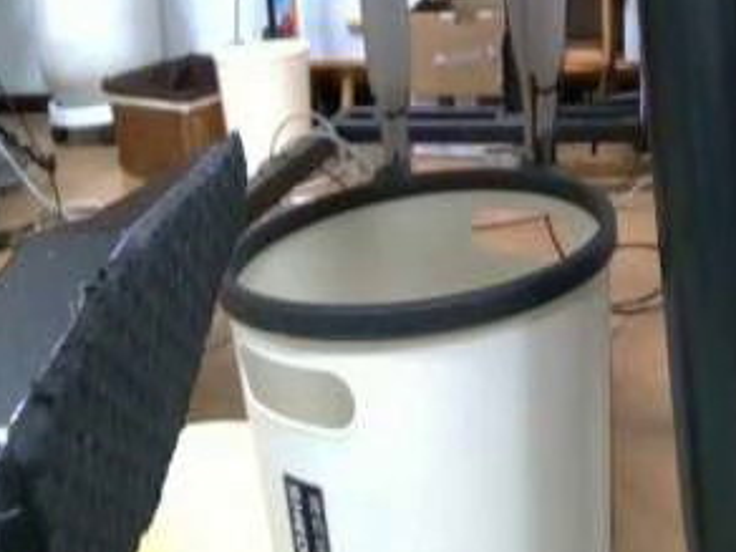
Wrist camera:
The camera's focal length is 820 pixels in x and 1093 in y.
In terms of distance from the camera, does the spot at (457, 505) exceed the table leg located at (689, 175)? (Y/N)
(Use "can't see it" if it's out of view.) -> Y
